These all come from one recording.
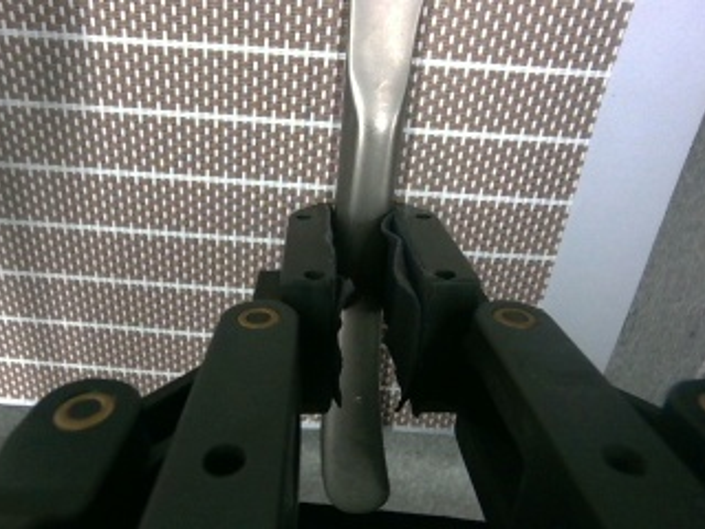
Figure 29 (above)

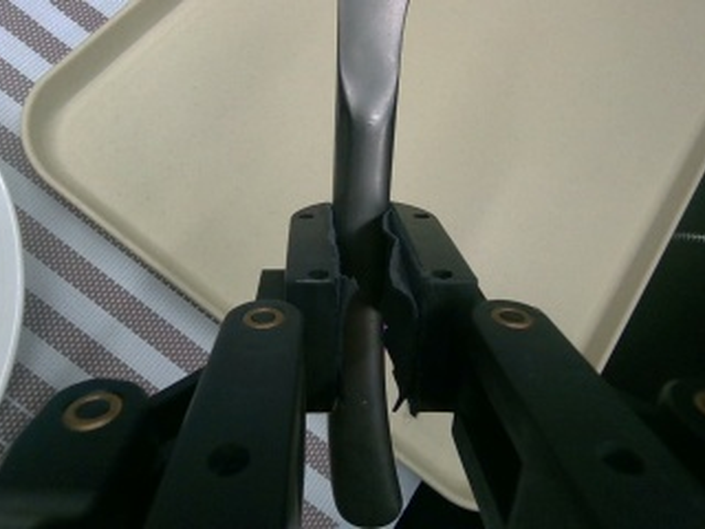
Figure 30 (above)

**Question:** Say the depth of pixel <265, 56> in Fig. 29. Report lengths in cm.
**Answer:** 9.0 cm

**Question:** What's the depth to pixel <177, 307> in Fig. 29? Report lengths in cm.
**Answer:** 11.3 cm

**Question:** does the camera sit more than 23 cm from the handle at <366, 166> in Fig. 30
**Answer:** No

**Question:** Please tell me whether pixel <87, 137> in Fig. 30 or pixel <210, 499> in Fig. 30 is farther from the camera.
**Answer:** Pixel <87, 137> in Fig. 30

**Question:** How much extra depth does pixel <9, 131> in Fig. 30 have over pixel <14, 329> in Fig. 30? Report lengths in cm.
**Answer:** 4.4 cm

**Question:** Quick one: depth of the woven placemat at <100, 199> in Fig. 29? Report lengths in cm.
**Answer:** 10.1 cm

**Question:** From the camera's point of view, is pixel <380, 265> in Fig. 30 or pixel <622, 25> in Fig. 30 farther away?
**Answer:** Pixel <622, 25> in Fig. 30

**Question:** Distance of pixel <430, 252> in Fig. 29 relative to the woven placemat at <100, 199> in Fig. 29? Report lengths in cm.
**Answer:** 7.1 cm

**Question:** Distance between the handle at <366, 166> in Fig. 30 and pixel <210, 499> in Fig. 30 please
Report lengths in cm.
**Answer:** 7.3 cm

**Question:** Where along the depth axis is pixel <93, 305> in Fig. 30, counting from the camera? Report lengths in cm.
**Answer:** 18.6 cm

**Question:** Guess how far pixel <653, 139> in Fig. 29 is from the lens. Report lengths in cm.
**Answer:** 9.9 cm

